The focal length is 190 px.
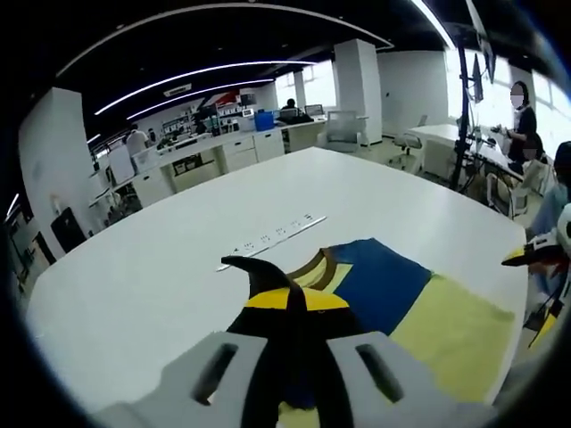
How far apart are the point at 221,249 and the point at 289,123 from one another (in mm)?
2550

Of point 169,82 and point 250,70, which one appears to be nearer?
point 169,82

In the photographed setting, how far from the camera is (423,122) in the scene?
229.6 cm

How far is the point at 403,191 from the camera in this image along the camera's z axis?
536mm

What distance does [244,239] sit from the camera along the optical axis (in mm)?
435

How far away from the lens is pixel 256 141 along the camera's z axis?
2239mm

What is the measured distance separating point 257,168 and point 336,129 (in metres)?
2.22

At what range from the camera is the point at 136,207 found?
180.9 centimetres

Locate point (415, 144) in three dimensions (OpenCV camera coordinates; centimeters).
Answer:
(188.9, -101.2, 236.0)

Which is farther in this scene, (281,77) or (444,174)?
(281,77)

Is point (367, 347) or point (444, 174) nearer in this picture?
point (367, 347)

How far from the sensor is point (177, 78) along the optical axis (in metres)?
3.11

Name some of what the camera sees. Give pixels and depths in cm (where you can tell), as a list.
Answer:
- shirt [446, 330]
- long white strip [272, 239]: 42.4 cm

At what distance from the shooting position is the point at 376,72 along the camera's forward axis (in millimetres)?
3384

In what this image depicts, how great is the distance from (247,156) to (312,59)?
4.89m

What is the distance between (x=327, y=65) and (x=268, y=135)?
4.23 m

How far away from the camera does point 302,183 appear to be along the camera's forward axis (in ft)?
2.19

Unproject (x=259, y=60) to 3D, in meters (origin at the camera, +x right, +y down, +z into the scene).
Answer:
(-0.967, -4.210, 3.998)
